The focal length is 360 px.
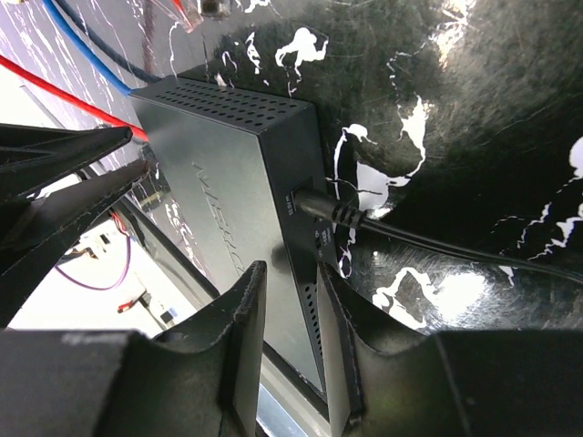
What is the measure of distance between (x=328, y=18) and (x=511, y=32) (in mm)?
46

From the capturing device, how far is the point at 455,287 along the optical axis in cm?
11.5

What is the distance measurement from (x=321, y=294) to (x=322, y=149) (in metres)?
0.051

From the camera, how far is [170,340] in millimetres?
70

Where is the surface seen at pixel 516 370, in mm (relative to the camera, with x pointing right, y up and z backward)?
(20, -13, -32)

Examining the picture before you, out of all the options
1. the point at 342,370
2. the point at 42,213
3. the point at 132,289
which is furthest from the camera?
the point at 132,289

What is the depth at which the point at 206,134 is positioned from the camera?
0.126 meters

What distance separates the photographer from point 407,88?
89 mm

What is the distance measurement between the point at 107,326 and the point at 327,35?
8.607 ft

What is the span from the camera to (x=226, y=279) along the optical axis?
218 millimetres

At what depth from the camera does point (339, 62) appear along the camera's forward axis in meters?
0.100

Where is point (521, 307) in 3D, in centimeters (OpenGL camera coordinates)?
(6.4, -2.4, -10.0)

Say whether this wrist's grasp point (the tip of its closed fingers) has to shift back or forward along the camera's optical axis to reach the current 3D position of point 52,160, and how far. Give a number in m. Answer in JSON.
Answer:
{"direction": "forward", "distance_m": 0.029}

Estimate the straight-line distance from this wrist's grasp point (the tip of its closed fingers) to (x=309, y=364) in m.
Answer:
0.070

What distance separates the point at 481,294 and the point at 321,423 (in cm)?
30.8

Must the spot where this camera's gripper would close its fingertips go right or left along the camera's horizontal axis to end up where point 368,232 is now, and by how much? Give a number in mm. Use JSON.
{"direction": "right", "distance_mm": 29}

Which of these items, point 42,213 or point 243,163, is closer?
point 243,163

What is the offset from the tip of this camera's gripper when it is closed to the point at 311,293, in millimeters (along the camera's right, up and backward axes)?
(9, -11, -4)

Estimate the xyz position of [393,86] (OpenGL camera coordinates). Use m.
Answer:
(0.025, 0.035, -0.091)

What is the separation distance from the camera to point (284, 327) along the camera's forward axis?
0.183 meters

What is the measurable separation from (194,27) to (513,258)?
0.140 metres

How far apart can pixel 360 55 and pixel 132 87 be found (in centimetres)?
18.6

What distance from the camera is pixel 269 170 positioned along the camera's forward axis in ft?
0.355

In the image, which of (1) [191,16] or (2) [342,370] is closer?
(2) [342,370]

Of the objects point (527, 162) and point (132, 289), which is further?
point (132, 289)

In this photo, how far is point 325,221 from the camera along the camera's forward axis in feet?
0.457

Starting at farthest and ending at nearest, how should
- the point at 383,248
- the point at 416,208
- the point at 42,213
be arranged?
the point at 42,213, the point at 383,248, the point at 416,208
